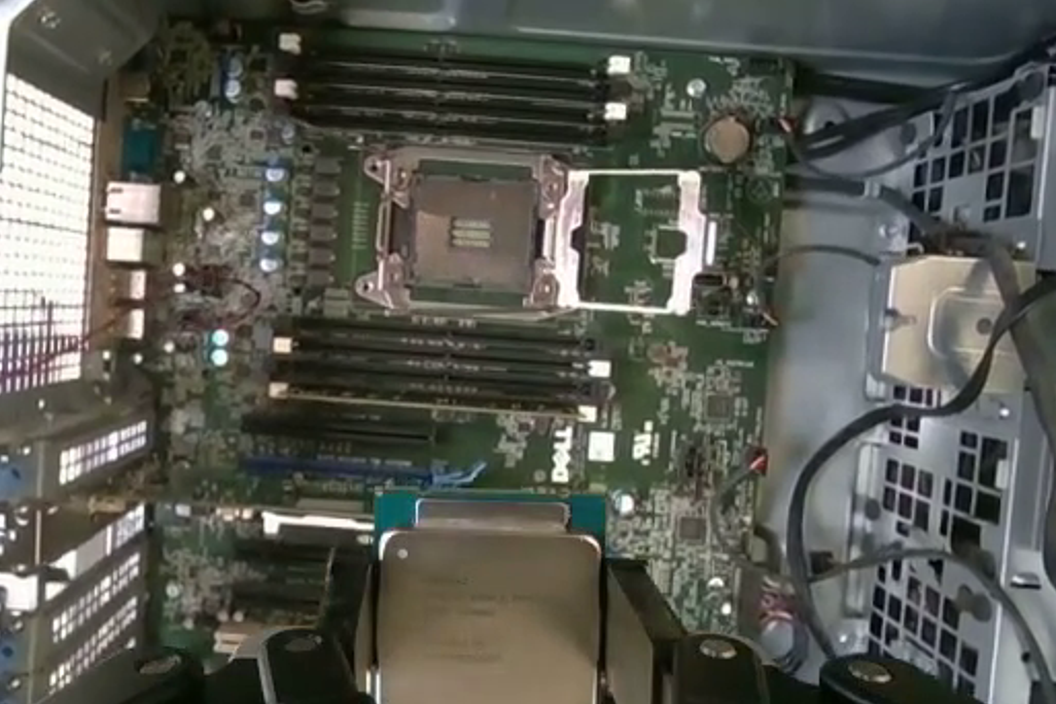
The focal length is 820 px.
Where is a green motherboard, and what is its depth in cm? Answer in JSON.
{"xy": [468, 262], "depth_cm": 37.8}
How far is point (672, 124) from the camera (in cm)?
37.6
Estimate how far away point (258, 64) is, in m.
0.378
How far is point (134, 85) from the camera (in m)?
0.354
